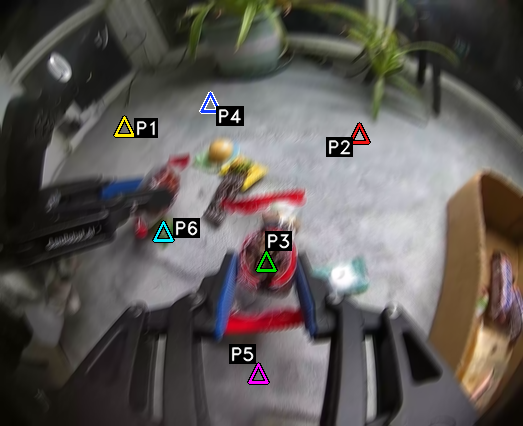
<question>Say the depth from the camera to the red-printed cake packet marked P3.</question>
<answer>approximately 0.111 meters</answer>
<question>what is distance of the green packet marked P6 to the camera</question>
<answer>approximately 0.194 meters</answer>
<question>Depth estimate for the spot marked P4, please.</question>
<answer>approximately 0.284 meters</answer>
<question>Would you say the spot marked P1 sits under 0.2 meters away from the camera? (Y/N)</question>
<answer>N</answer>
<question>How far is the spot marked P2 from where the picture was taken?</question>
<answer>approximately 0.203 meters</answer>
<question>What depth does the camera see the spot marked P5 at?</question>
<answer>approximately 0.120 meters</answer>
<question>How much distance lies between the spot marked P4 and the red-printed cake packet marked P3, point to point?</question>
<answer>approximately 0.277 meters</answer>
